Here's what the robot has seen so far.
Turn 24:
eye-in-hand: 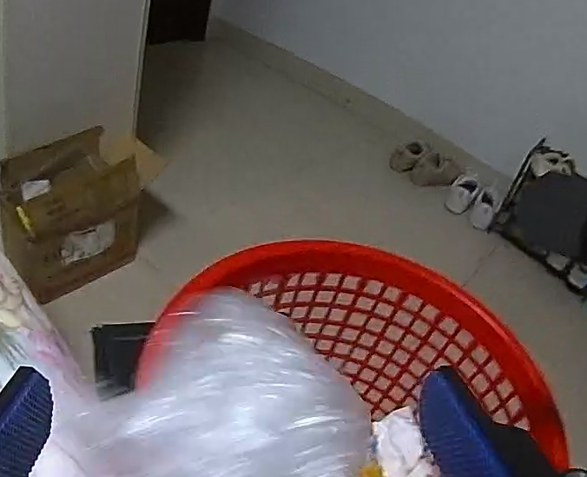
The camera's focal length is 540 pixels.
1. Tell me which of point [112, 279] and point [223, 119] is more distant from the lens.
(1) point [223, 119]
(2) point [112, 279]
1
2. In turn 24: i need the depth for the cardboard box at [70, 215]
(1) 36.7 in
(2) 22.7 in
1
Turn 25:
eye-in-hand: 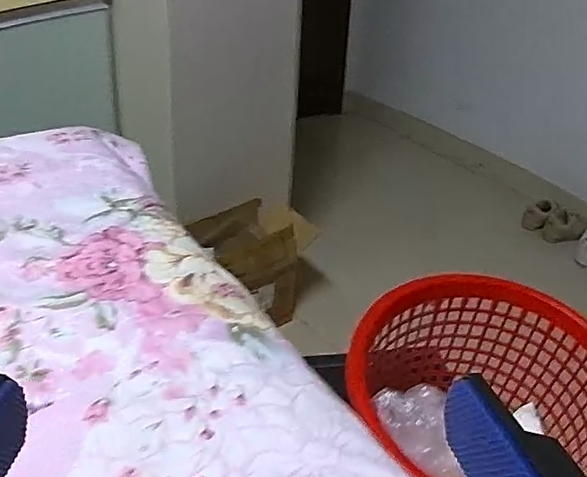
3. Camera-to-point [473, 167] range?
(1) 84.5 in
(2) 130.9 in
1
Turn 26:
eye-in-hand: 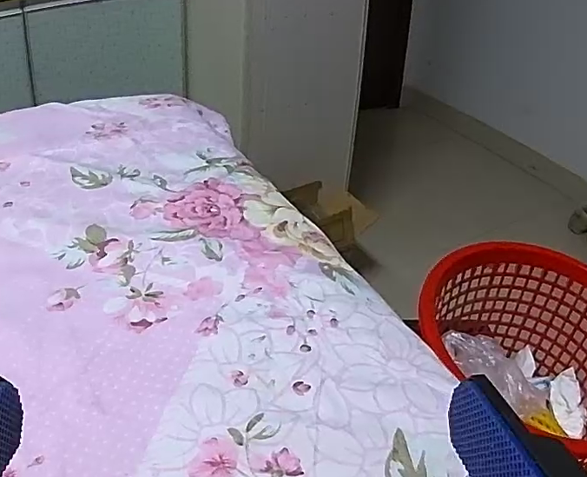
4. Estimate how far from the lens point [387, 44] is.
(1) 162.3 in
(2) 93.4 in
2
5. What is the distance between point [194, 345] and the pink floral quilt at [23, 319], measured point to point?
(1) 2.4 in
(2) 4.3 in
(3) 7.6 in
2
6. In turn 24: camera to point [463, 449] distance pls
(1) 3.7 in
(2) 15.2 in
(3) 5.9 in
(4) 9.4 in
1
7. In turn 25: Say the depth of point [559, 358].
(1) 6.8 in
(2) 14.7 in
2
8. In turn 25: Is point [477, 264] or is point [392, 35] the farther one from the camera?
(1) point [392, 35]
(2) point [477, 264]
1
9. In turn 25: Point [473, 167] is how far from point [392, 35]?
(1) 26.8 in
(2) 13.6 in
1
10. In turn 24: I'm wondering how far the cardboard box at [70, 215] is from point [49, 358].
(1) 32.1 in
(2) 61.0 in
1
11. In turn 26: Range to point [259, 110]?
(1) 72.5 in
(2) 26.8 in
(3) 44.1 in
3
